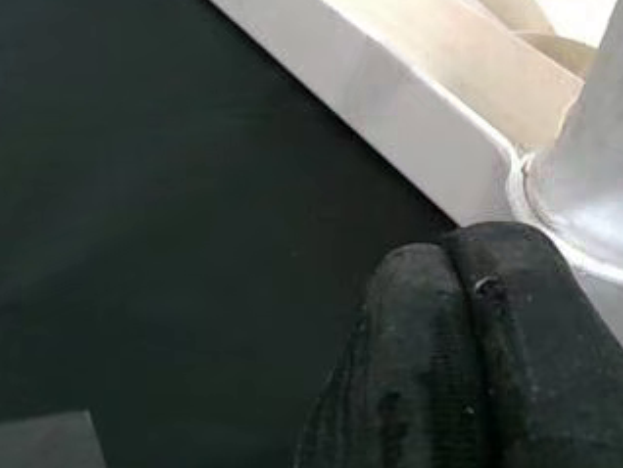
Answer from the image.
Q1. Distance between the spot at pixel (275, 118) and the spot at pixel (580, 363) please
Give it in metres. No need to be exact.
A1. 0.16

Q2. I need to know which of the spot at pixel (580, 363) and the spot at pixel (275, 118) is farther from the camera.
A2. spot at pixel (275, 118)

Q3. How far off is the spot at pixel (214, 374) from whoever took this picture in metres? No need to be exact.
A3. 0.15

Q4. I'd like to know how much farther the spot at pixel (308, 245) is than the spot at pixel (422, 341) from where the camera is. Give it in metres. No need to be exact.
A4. 0.11

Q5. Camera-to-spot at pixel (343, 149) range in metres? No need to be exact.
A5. 0.21

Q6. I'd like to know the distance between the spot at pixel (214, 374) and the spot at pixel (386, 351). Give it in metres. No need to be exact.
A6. 0.09

